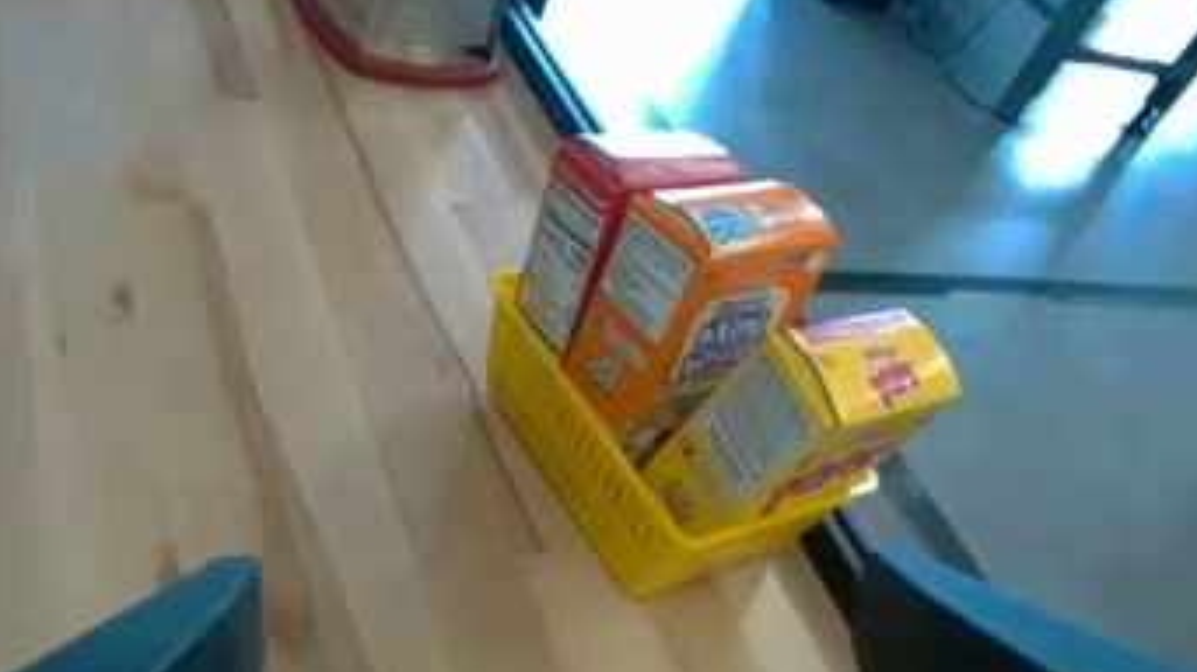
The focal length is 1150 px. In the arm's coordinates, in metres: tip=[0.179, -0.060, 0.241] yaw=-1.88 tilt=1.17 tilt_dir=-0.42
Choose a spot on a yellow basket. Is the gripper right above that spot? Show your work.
Yellow basket: at (652, 554)
Where the gripper would land: below the picture
Error right in the picture ≈ 0.117 m
Error up in the picture ≈ 0.213 m
Picture right, in the arm's axes = (cos(yaw), sin(yaw)) = (cos(-1.88), sin(-1.88)) = (-0.304, -0.953)
Picture up, in the arm's axes = (-sin(yaw), cos(yaw)) = (0.953, -0.304)
Move = error right × picture right + error up × picture up = 0.117 × (-0.304, -0.953) + 0.213 × (0.953, -0.304) = (0.167, -0.176) m
New position = tip + move = (0.179, -0.060) + (0.167, -0.176) = (0.346, -0.236) m
Length of the move = √(0.167² + (-0.176)²) = 0.243 m
Lined up (within 0.02 m)? 0.243 ≥ 0.02, so no
